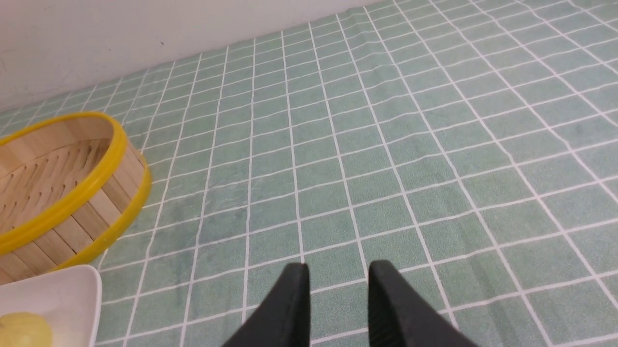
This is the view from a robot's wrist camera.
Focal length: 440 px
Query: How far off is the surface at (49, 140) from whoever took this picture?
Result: Maybe 55.4 cm.
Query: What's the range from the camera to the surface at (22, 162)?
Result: About 55.0 cm from the camera.
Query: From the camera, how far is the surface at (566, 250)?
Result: Approximately 30.3 cm.
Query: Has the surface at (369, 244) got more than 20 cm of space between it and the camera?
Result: Yes.
